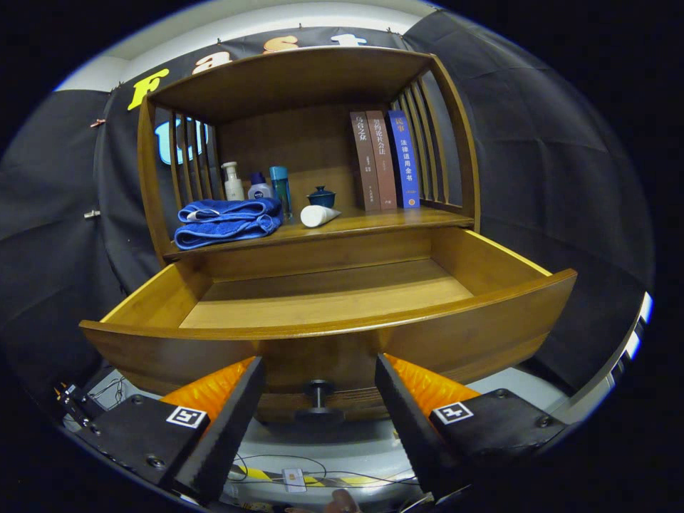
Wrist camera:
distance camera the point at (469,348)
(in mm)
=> Somewhere near 148 millimeters.
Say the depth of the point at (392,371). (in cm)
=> It's roughly 11.3 centimeters from the lens.
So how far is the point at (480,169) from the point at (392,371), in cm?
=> That's roughly 105.8 centimeters.
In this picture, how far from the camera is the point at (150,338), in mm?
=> Roughly 119 millimeters.
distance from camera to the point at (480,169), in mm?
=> 825 millimeters, roughly.
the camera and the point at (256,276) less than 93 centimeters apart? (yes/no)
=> yes
